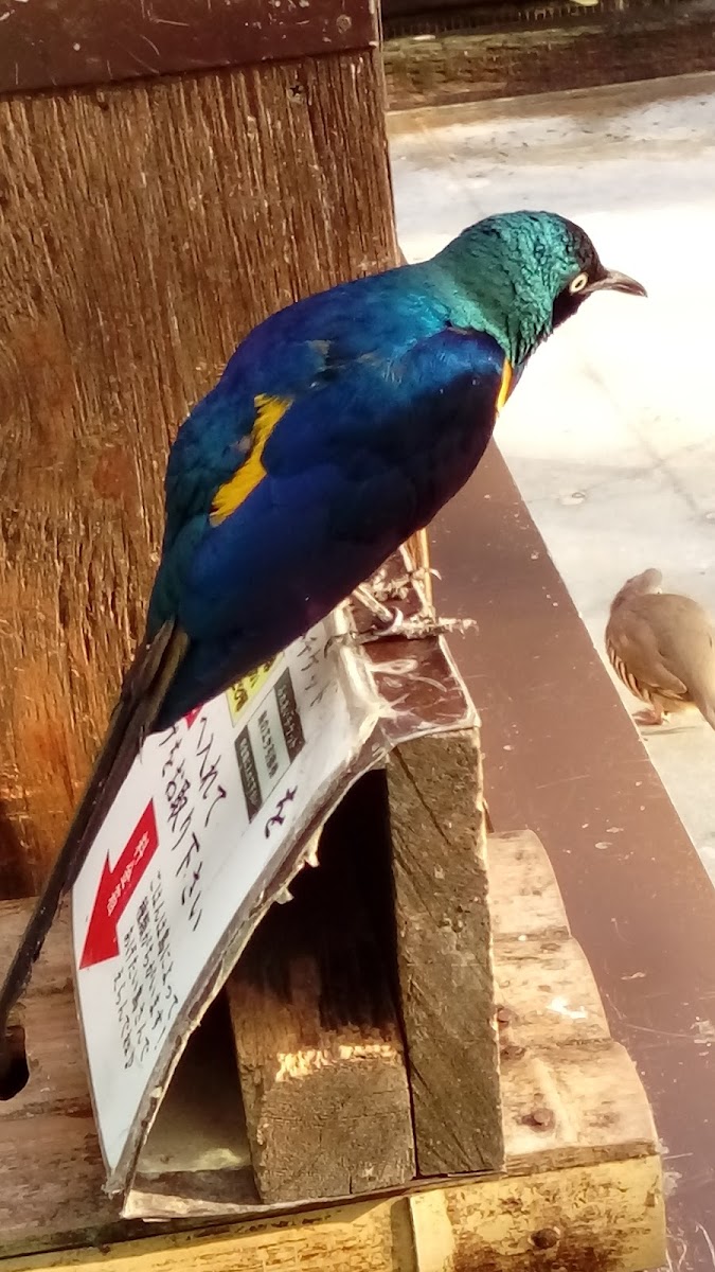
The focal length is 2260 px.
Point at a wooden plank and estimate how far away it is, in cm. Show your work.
Pixel: (444, 950)
Opposite edges: (432, 737), (456, 1171)
Size in pixels = sqrt((456 - 432)**2 + (1171 - 737)**2) = 435 px
True size ~ 9.6 cm
Distance = focal length * true size / size in pixels = 2260 * 9.6 / 435 = 49.9 cm
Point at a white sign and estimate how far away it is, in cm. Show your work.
Pixel: (200, 865)
Opposite edges: (108, 1185), (333, 616)
Size in pixels = sqrt((333 - 108)**2 + (1185 - 616)**2) = 612 px
True size ~ 13.9 cm
Distance = focal length * true size / size in pixels = 2260 * 13.9 / 612 = 51.3 cm
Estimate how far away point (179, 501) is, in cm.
55.5
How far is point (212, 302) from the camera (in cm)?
59.3
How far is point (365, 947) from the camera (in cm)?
53.8
